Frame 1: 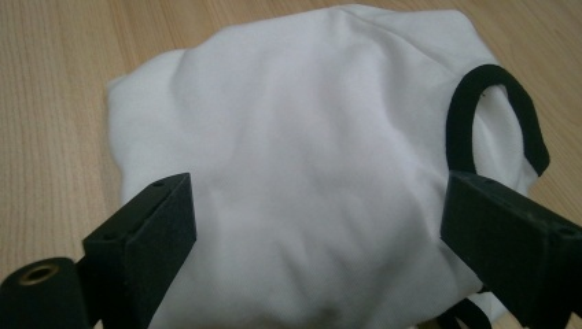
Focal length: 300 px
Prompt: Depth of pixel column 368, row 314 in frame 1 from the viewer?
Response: 9.4 cm

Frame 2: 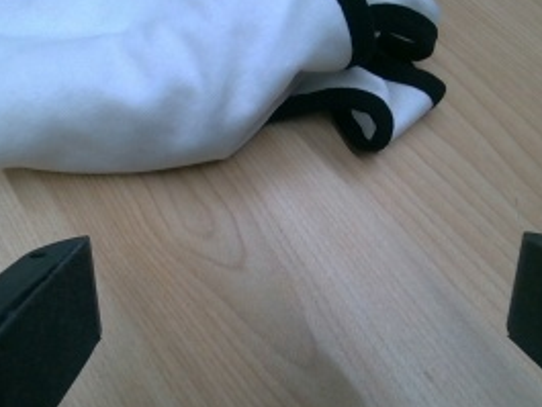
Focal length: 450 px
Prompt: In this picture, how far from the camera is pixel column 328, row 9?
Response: 13.6 cm

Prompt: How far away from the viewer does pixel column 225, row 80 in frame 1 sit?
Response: 11.6 cm

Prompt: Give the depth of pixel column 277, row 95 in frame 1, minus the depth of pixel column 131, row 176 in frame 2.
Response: -3.4 cm

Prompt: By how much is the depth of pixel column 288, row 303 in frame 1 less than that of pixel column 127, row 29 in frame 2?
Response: 4.2 cm

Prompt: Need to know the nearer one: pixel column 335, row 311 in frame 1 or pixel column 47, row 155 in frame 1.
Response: Pixel column 335, row 311 in frame 1

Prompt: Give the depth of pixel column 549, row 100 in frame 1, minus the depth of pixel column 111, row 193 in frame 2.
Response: 7.4 cm

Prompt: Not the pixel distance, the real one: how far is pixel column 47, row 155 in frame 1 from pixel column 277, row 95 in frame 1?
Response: 10.7 cm

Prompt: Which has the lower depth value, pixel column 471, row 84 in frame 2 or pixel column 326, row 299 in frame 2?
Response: Pixel column 326, row 299 in frame 2

